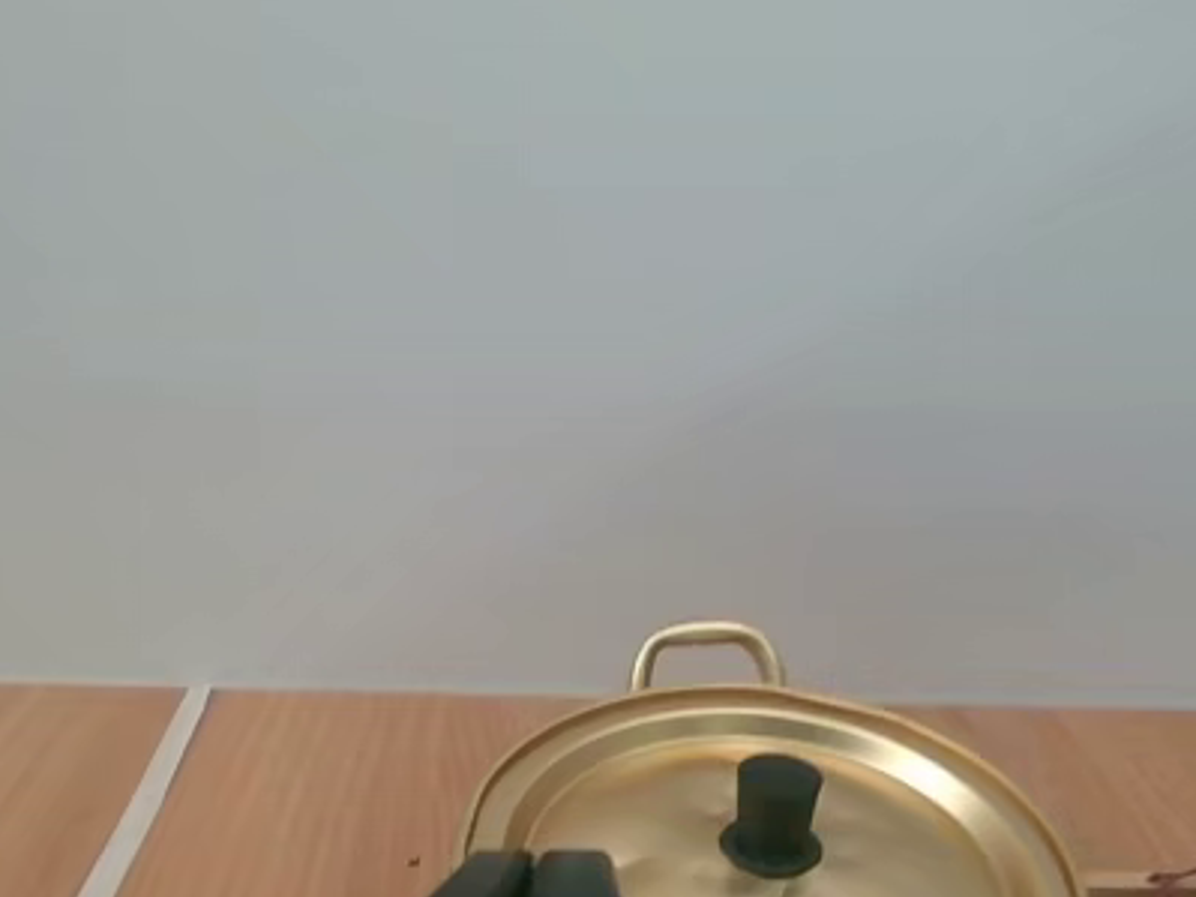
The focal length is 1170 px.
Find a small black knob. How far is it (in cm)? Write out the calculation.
Position in the image: (768, 841)
Edges: (770, 754), (770, 877)
Span in pixels = 877 − 754 = 123 px
Physical span ≈ 3.2 cm
Distance = focal length × physical span / span in pixels = 1170 × 3.2 / 123 = 30.4 cm
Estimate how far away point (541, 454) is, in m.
0.470
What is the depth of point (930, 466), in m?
0.482
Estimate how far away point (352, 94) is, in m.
0.402
